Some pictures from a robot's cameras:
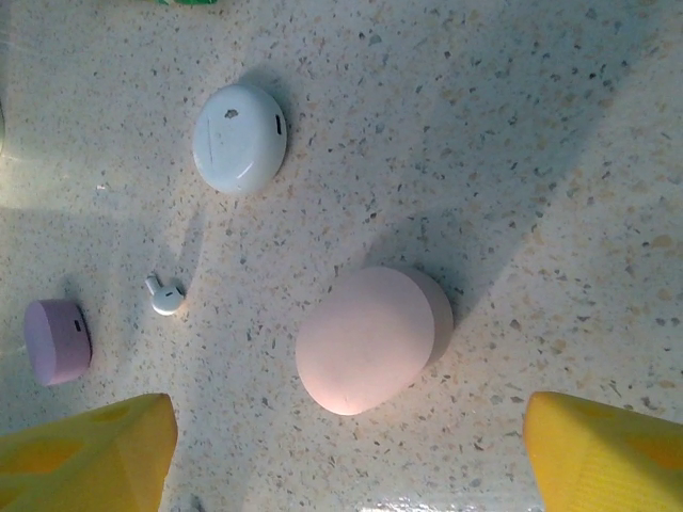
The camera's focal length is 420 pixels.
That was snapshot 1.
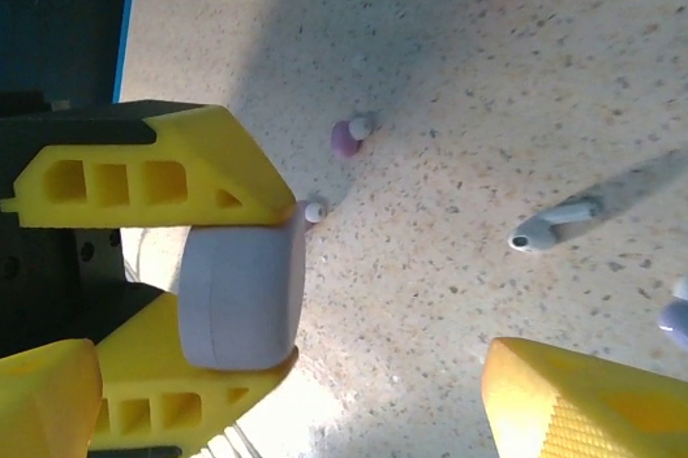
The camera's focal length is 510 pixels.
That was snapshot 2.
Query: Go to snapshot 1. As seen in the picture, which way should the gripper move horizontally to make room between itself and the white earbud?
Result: right
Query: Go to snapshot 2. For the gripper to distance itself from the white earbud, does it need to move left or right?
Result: left
